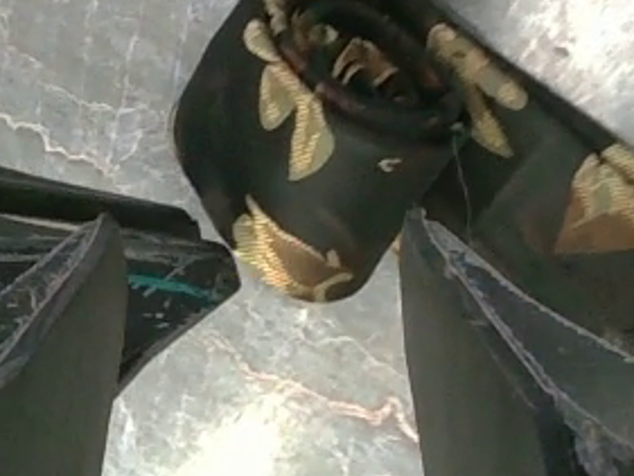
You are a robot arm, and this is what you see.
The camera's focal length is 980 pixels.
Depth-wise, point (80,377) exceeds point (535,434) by 0.038 m.
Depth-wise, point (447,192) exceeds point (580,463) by 0.161 m.
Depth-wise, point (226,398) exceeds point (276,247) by 0.086 m.
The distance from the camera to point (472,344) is 0.103 m.
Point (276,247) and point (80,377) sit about 0.091 m from each other.
